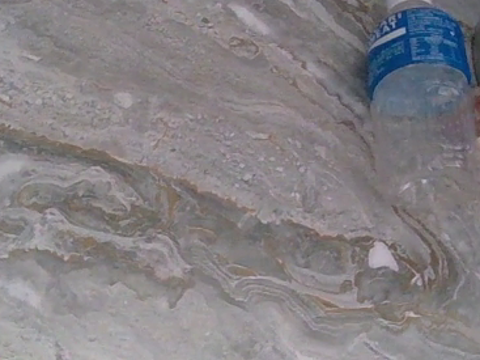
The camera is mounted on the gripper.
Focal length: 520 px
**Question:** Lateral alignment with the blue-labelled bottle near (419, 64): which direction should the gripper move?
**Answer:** right

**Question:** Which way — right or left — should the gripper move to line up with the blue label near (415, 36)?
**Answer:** right

